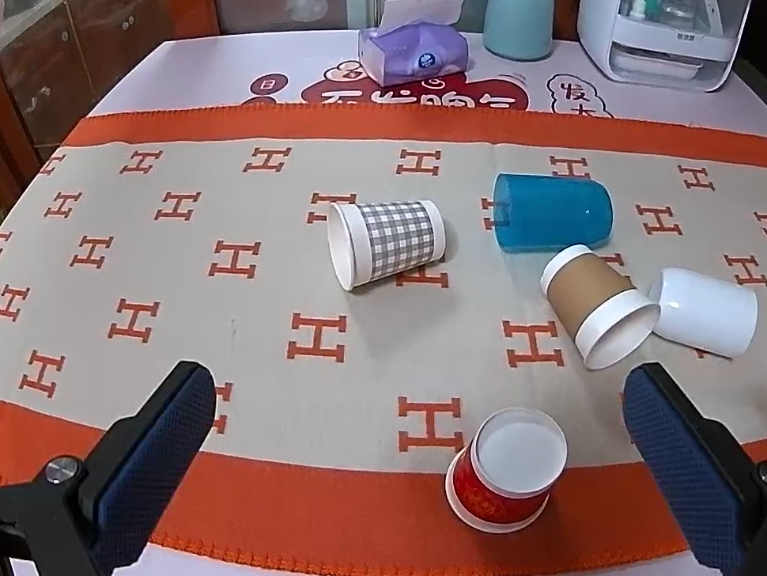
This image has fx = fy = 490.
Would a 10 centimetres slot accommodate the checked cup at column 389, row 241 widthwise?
Yes

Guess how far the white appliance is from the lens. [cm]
60.4 centimetres

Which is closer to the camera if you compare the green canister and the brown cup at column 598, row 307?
The brown cup

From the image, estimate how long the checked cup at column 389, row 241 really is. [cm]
10.2 centimetres

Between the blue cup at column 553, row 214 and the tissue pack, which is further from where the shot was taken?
The tissue pack

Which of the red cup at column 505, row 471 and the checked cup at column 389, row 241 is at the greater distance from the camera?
The checked cup

